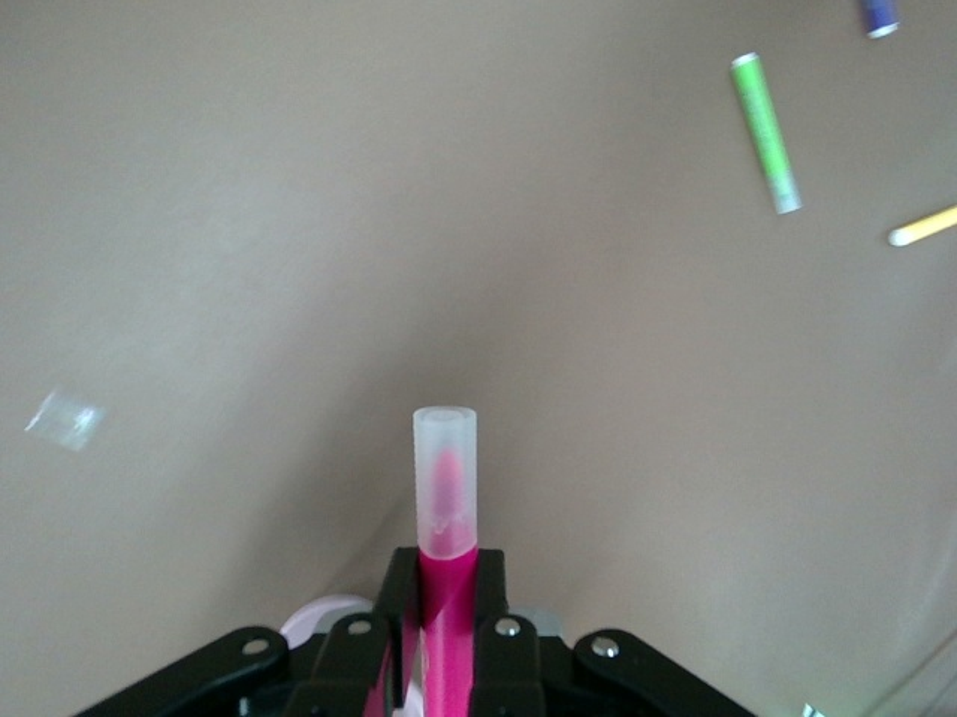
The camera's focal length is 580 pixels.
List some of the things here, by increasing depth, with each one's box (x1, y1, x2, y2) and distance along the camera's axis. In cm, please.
- clear plastic piece: [413, 406, 477, 560], 14.2 cm
- clear plastic piece: [25, 390, 105, 451], 33.2 cm
- green marker: [731, 52, 801, 214], 46.2 cm
- yellow marker: [888, 206, 957, 246], 54.3 cm

